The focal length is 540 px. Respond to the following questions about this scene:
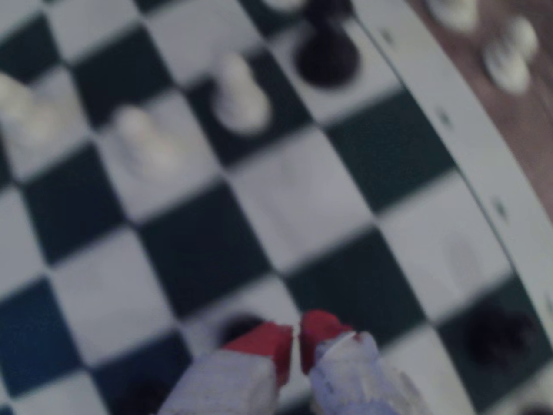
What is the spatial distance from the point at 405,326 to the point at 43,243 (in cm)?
12.7

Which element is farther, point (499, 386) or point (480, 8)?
point (480, 8)

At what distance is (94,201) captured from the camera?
0.589 ft

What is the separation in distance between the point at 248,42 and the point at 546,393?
0.169 meters

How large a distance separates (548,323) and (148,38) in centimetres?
18.3

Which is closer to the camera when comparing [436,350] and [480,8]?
[436,350]

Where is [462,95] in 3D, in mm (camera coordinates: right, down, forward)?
(69, -42, 185)

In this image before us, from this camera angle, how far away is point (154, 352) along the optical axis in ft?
0.541

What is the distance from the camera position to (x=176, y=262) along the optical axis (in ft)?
0.567

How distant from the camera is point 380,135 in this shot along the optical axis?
18.2cm

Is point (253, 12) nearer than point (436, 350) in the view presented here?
No

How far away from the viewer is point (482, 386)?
0.156 meters

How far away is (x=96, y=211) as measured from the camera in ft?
0.586

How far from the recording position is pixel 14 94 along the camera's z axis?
0.159 metres

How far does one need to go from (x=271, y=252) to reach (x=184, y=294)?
0.102 feet

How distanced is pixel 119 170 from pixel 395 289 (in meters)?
0.102

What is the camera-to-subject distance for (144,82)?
19.0cm

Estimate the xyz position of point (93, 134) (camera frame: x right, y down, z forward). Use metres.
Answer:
(-0.067, -0.027, 0.186)

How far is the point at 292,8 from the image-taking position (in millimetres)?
195

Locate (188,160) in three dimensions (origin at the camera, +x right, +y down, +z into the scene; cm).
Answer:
(-3.0, -1.6, 18.2)

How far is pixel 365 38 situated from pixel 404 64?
1.8cm
